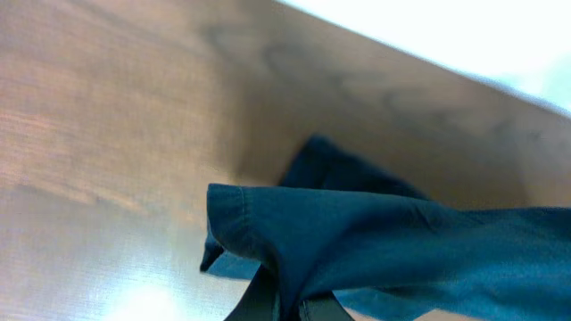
Out of the spot at pixel 536,77 and the spot at pixel 127,84, closest to the camera is the spot at pixel 127,84.
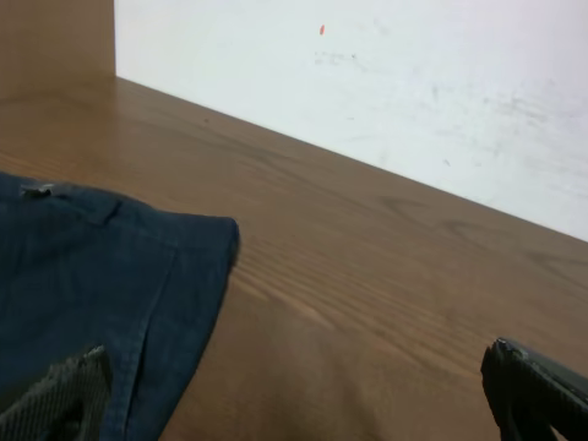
Out of the spot at pixel 414,339 and the spot at pixel 473,86, closest to the camera is the spot at pixel 414,339.
